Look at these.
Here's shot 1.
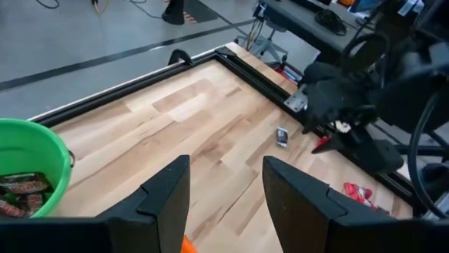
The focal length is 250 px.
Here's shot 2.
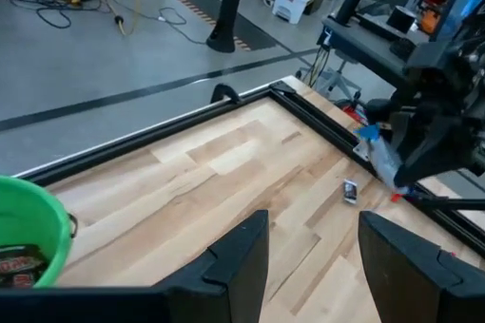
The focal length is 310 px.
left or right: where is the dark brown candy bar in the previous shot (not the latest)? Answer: Left.
